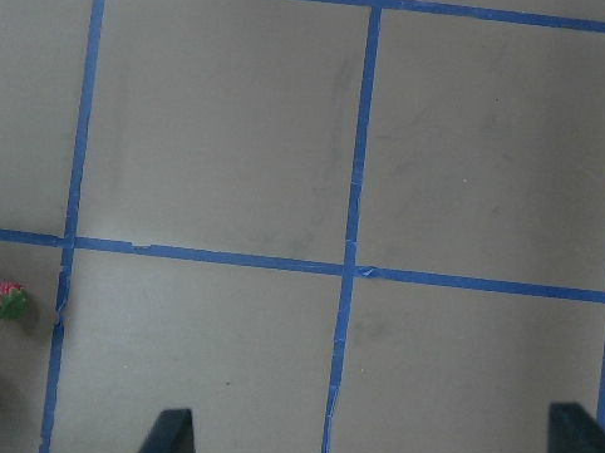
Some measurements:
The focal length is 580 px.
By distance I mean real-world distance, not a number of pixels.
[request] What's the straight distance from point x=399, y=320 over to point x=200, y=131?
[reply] ~23.9 centimeters
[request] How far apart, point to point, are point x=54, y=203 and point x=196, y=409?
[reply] ~21.6 centimeters
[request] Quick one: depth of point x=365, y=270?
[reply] ~50.7 centimeters
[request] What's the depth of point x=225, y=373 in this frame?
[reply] ~51.1 centimeters
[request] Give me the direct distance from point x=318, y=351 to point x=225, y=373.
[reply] ~8.2 centimeters
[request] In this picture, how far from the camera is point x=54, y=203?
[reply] ~51.0 centimeters
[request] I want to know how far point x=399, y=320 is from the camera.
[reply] ~50.8 centimeters
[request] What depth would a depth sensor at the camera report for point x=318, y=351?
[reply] ~51.0 centimeters
